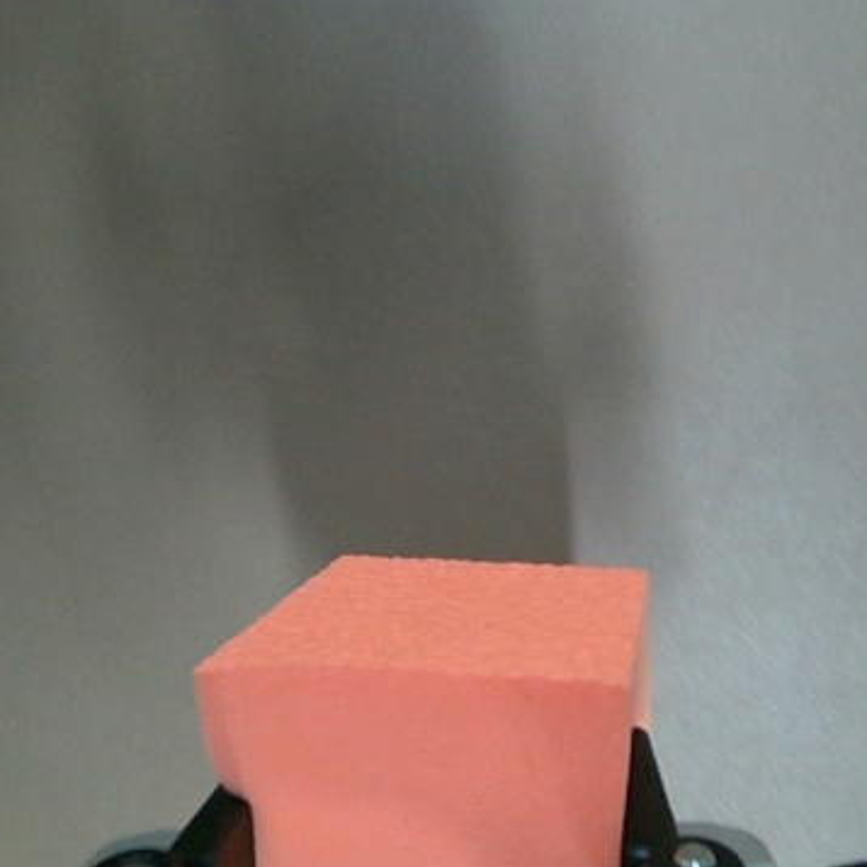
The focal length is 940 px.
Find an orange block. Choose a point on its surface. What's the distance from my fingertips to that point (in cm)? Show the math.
Where the fingertips would meet: at (449, 768), depth ≈ 16.4 cm
Orange block: at (421, 720), depth ≈ 12.4 cm
Ahead = object depth − fingertip depth = 12.4 − 16.4 = -4.0 cm
Right of the fingertips ≈ -0.1 cm
Down from the fingertips ≈ -2.1 cm
Distance = √(ahead² + right² + down²) = √((-4.0)² + (-0.1)² + (-2.1)²) = 4.5 cm
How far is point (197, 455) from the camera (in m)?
0.253
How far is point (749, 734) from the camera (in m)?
0.245
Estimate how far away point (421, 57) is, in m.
0.240
